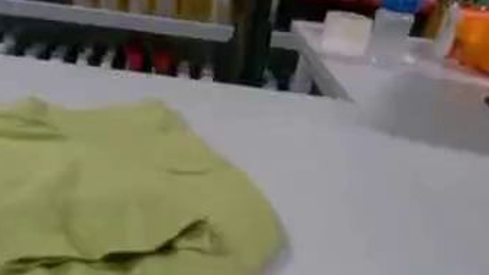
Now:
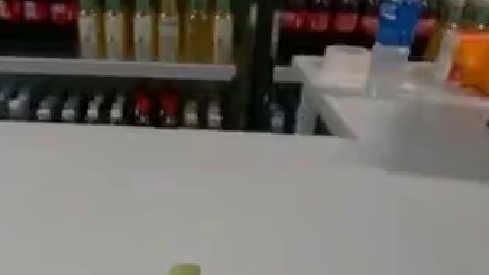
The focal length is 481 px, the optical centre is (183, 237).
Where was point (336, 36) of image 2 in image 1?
[338, 4]
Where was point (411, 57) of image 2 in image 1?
[411, 32]
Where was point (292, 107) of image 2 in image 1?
[287, 76]
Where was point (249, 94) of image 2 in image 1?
[244, 60]
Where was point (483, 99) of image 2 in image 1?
[481, 77]
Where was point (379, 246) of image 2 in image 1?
[378, 205]
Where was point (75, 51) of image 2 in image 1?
out of view
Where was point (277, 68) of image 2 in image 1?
[274, 34]
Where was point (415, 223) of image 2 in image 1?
[414, 186]
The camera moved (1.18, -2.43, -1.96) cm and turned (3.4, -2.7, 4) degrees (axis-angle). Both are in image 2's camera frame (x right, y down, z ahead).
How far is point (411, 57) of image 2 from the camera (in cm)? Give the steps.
In image 1: (411, 32)
Lens distortion: small
Corrected for the turn = (411, 32) rotated by (-3.4, 2.7, -4) degrees = (419, 45)
Disparity in y = 45 - 57 = -12 px
Pixels from centre = 45 - 237 = -192 px
Depth = (focal length * move down - pixels from centre * move ahead) / disparity = (481 * (-2.43) - (-192) * (-1.96)) / (-12) = (-1168.83 - 376.32) / (-12) = -1545.15 / (-12) = 128.8 cm
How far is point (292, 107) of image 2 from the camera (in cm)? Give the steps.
In image 1: (287, 76)
Lens distortion: small
Corrected for the turn = (287, 76) rotated by (-3.4, 2.7, -4) degrees = (298, 98)
Disparity in y = 98 - 107 = -9 px, too small to triangulate
Estimated depth ~ 139.4 cm
